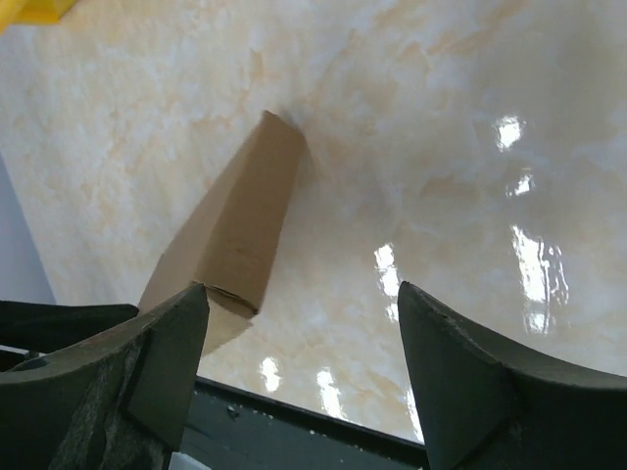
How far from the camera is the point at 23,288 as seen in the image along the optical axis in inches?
28.96

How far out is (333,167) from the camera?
245mm

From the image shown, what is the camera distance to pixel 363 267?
0.253 meters

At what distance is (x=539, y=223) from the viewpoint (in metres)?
0.180

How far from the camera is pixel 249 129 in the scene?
28.2cm

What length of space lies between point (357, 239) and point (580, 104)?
13.6 cm

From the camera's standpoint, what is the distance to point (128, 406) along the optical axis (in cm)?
8.1

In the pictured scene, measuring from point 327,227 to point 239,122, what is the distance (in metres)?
0.105

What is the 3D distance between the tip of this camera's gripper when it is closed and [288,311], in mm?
170

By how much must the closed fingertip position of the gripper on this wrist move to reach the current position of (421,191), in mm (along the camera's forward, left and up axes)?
(64, -64, 46)

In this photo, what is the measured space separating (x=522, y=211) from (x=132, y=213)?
395mm

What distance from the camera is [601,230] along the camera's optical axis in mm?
166

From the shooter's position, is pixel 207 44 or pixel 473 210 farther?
pixel 207 44

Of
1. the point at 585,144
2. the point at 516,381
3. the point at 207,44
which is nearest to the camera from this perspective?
the point at 516,381

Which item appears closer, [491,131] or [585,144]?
[585,144]

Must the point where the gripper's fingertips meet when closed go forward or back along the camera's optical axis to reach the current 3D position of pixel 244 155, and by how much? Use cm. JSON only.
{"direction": "forward", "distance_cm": 7.0}

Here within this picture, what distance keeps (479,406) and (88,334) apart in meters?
0.284

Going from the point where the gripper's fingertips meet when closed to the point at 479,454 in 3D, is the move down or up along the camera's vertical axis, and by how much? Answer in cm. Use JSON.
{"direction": "down", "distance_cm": 2.5}

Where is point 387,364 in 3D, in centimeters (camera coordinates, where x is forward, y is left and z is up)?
(26.4, -5.1, -8.7)

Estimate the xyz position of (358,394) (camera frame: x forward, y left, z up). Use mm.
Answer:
(290, -34, -118)

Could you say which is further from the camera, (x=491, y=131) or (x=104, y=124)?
(x=104, y=124)

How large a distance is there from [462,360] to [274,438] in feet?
1.119

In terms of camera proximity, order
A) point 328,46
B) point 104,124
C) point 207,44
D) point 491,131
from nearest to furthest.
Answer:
point 491,131
point 328,46
point 207,44
point 104,124

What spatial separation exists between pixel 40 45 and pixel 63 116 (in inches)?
3.27

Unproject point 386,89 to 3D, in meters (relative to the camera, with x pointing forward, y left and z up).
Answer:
(0.209, -0.040, 0.081)

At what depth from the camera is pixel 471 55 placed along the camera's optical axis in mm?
178

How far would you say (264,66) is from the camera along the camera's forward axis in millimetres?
256
